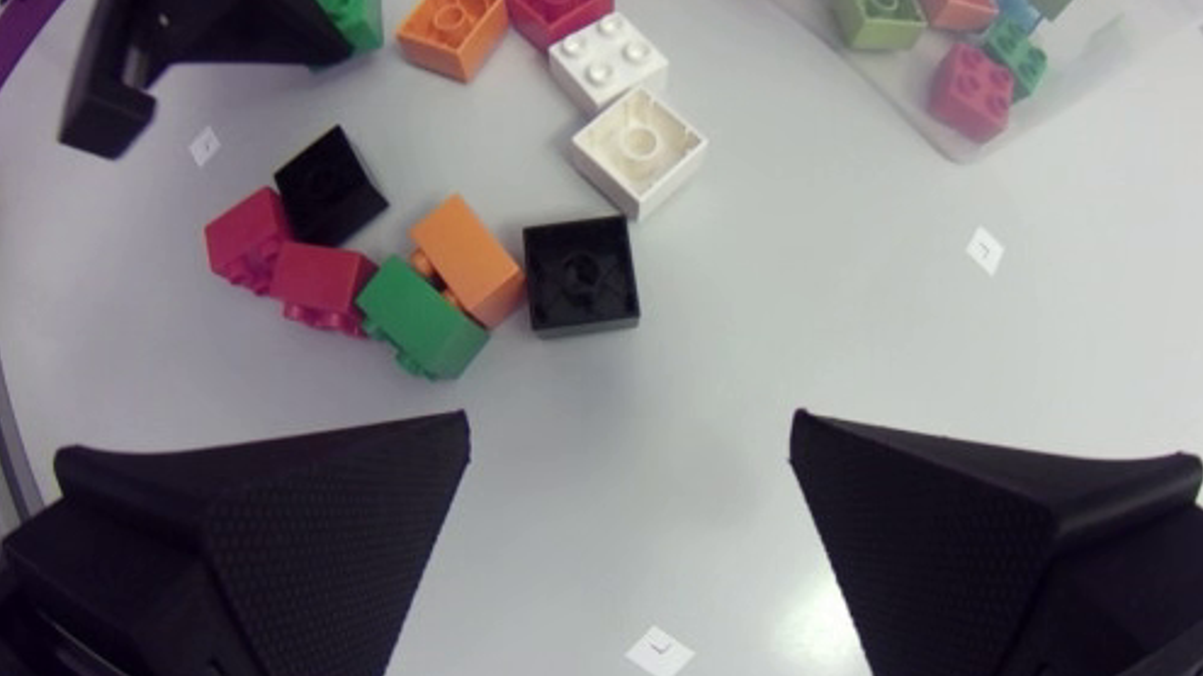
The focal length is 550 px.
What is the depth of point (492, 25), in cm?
19.1
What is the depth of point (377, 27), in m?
0.177
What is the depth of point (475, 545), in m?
0.161
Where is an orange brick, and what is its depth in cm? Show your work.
Pixel: (460, 258)
Edge pixels: (445, 284), (495, 242)
Size in pixels = sqrt((495 - 445)**2 + (284 - 242)**2) = 65 px
Physical size ~ 1.9 cm
Distance = focal length * physical size / size in pixels = 550 * 1.9 / 65 = 16.1 cm
